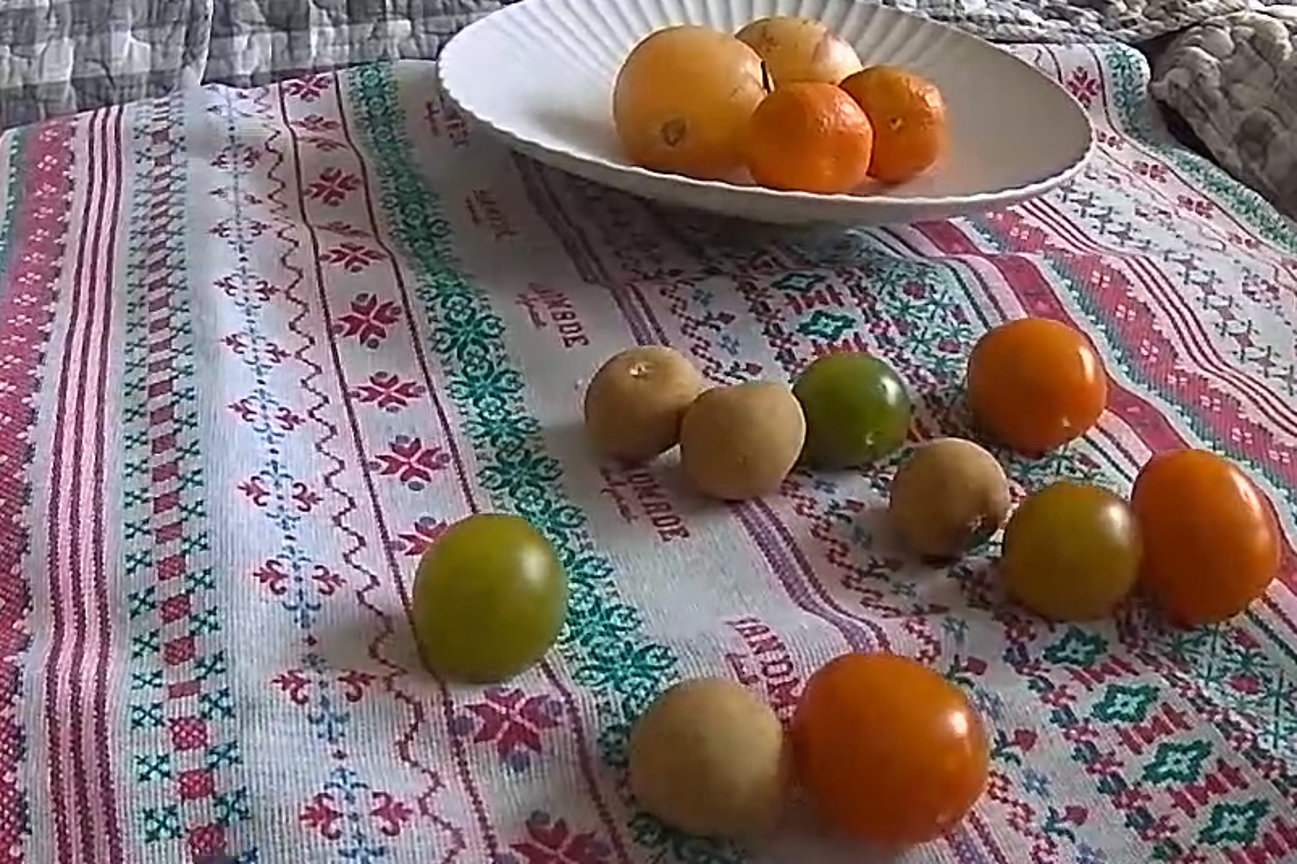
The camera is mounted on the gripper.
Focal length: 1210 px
If the camera image is displayed rotated a half-turn, which side, left or right, would the green tomato seen at (490, 590) be on relative to the orange tomato seen at (885, 735)? Answer in JSON. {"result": "right"}
After releasing the green tomato seen at (490, 590), which way in the camera image should the wrist move to get to the orange tomato seen at (885, 735), left or right? Answer in JSON. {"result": "right"}
If the robot must leave behind whichever item appears nearer the top of the photo, which of the green tomato seen at (490, 590) or the tan round fruit seen at (705, 750) does it take? Answer in JSON. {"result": "the tan round fruit"}
